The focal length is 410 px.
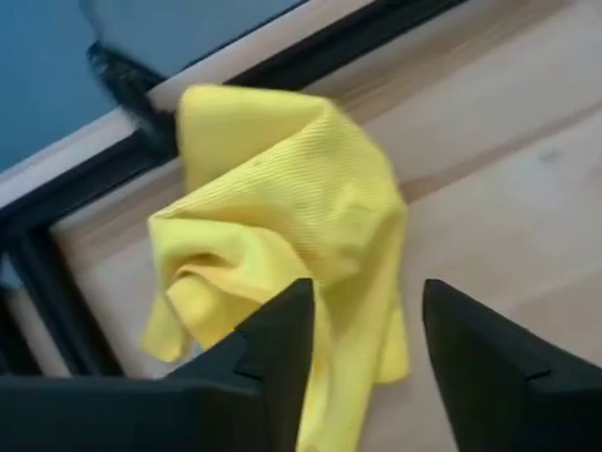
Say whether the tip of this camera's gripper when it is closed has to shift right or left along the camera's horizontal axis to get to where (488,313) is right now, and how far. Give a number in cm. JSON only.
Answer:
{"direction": "right", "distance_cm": 1.9}

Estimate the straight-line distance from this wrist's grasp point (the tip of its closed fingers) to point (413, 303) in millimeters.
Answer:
160

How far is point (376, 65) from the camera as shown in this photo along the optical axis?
249 mm

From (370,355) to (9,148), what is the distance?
0.28m

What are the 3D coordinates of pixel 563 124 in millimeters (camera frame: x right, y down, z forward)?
(160, -62, 233)

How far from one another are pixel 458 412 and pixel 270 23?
0.24 meters

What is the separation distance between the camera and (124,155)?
26.6 centimetres

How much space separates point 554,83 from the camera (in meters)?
0.23

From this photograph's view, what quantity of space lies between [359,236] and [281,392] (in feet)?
0.51

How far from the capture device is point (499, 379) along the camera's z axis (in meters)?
0.07

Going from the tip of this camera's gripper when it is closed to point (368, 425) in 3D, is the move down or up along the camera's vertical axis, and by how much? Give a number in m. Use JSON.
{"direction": "down", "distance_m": 0.113}

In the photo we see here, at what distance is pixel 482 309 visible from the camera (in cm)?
8.3

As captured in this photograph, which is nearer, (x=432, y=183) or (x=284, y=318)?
(x=284, y=318)

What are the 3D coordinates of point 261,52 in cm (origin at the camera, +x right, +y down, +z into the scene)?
(-2.4, -10.6, 25.2)

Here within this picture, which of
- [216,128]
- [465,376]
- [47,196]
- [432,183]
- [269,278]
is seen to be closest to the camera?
[465,376]

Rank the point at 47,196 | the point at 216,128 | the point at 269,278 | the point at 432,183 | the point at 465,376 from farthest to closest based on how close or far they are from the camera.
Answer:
the point at 47,196
the point at 432,183
the point at 216,128
the point at 269,278
the point at 465,376

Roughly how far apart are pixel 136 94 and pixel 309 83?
3.99 inches

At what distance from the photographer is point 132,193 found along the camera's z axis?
28.2 centimetres

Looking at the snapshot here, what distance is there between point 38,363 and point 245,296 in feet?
0.61

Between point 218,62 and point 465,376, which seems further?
point 218,62

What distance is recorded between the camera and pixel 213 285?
0.666 feet

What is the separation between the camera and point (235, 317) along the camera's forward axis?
0.673 feet

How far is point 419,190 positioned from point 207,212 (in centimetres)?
12.8

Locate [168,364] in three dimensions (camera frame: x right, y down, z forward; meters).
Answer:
(-0.090, 0.096, 0.287)

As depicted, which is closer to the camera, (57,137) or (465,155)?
(465,155)

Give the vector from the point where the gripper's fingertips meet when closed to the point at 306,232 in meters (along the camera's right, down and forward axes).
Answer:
(-0.016, -0.016, 0.102)

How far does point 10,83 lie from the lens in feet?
0.95
